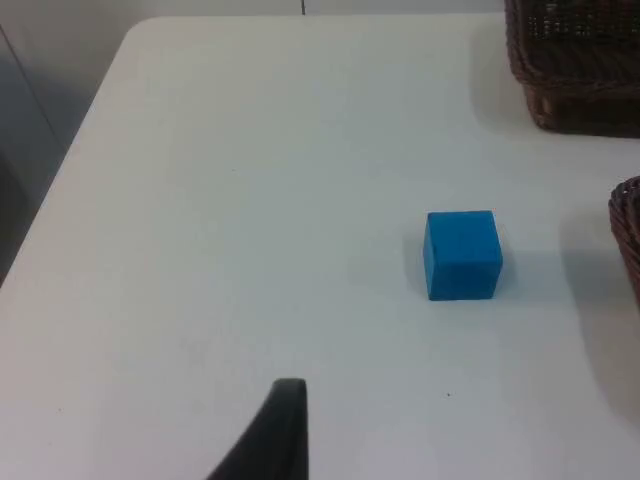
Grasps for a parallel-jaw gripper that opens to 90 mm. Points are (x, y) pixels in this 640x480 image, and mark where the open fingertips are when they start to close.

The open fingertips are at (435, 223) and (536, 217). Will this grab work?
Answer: No

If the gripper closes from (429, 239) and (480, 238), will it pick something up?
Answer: No

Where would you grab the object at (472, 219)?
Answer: [[413, 262], [505, 260]]

